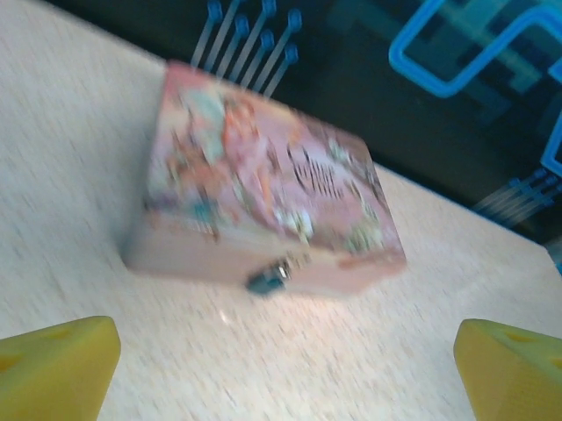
Along the camera's viewing axis, the spot at 360,150 is 16 inches out.
The Euclidean distance from the spot at 68,401 to the spot at 532,34 measures 24 inches.
The estimated depth of the spot at 22,357 from the camera is 3 inches.
Measured from the camera, the spot at 532,34 is 18 inches away.
Looking at the spot at 458,132 and the spot at 68,401, what sits nearer the lens is the spot at 68,401.
The camera's distance to the spot at 477,41 comes out to 18 inches.
Measured from the camera, the spot at 236,85 is 20 inches away.
